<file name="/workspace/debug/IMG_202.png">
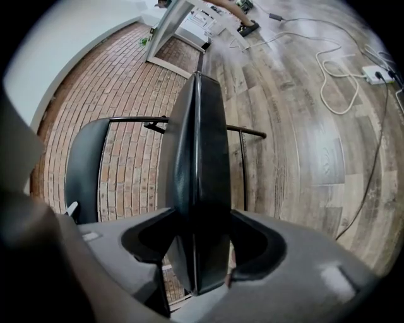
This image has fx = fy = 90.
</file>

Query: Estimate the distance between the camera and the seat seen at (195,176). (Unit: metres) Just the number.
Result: 0.094
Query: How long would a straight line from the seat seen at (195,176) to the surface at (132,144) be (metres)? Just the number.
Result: 0.746
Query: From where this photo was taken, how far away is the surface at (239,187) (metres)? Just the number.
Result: 0.523
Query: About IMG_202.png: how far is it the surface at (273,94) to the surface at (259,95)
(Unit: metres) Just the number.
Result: 0.093
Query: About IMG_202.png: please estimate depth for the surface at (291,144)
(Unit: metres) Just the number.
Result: 0.334
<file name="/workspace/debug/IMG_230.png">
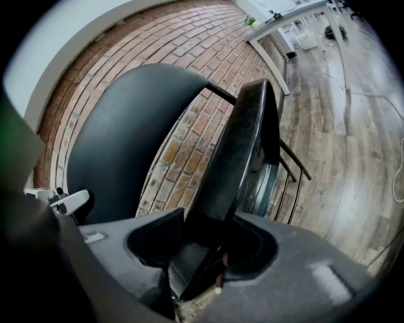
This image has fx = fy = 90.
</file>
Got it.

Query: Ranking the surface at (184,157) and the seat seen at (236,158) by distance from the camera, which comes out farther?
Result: surface at (184,157)
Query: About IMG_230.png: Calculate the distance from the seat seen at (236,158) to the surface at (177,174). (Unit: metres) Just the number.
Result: 0.369
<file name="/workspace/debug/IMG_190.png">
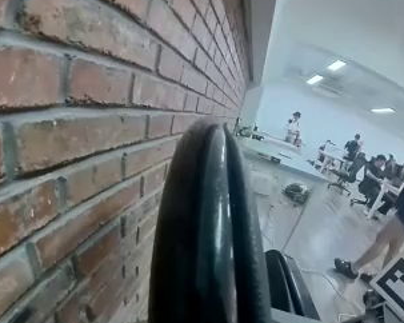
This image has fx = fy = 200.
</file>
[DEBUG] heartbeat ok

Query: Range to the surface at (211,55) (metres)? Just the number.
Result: 0.625
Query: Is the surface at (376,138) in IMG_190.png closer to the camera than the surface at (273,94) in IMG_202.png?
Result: Nope.
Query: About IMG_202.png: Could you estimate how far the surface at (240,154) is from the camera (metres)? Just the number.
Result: 0.549
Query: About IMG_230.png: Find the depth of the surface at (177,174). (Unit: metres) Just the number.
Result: 0.426
